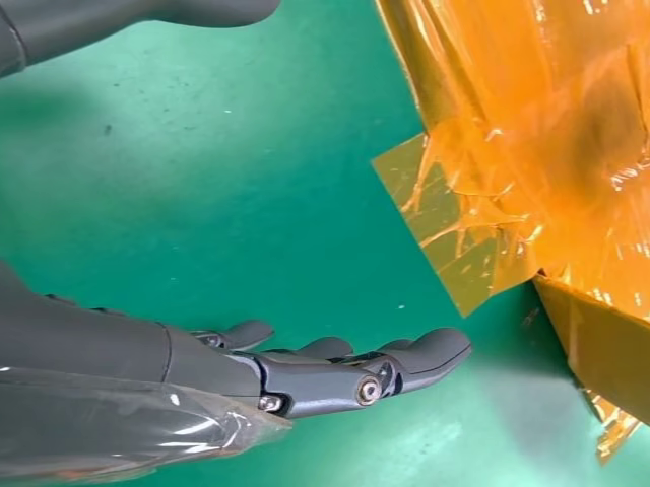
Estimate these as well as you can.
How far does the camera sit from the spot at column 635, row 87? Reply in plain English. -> The range from the camera to the spot at column 635, row 87 is 0.378 metres.
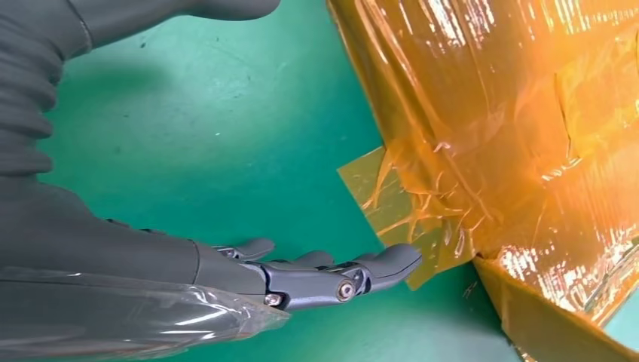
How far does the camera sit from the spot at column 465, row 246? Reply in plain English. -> The range from the camera to the spot at column 465, row 246 is 0.313 metres.
